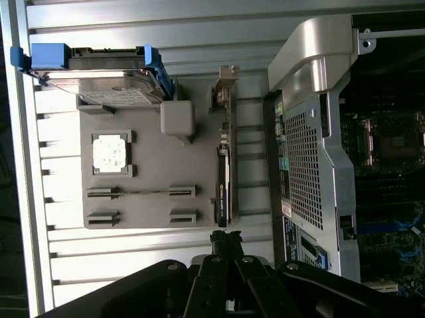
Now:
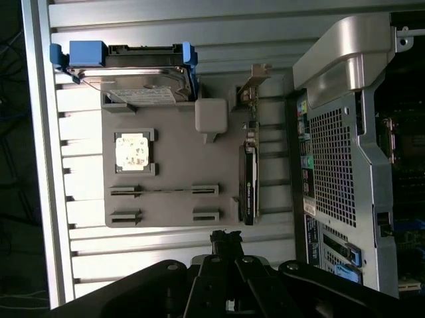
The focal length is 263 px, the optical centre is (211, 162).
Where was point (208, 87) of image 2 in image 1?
[185, 89]
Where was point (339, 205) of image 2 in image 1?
[309, 207]
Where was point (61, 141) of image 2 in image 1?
[40, 142]
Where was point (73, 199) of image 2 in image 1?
[52, 201]
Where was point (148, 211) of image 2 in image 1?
[126, 212]
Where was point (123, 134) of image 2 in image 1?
[100, 136]
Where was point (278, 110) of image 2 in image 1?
[258, 112]
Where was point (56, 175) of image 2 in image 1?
[34, 177]
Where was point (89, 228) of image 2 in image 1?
[68, 229]
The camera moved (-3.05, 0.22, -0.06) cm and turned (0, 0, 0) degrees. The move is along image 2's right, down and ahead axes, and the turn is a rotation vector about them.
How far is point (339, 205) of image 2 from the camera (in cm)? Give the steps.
In image 1: (309, 207)
Lens distortion: small
Corrected for the turn = (309, 207) rotated by (0, 0, 0) degrees = (309, 207)
Shift in x = 309 - 339 = -30 px
Pixels from centre = 309 - 211 = 98 px
Depth = (focal length * move right - pixels from centre * move ahead) / shift = (263 * (-3.05) - 98 * (-0.06)) / (-30) = (-802.15 - (-5.88)) / (-30) = -796.27 / (-30) = 26.5 cm
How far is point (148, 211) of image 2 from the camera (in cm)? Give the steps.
In image 1: (126, 212)
Lens distortion: small
Corrected for the turn = (126, 212) rotated by (0, 0, 0) degrees = (126, 212)
Shift in x = 126 - 148 = -22 px
Pixels from centre = 126 - 211 = -85 px
Depth = (focal length * move right - pixels from centre * move ahead) / shift = (263 * (-3.05) - (-85) * (-0.06)) / (-22) = (-802.15 - 5.1) / (-22) = -807.25 / (-22) = 36.7 cm
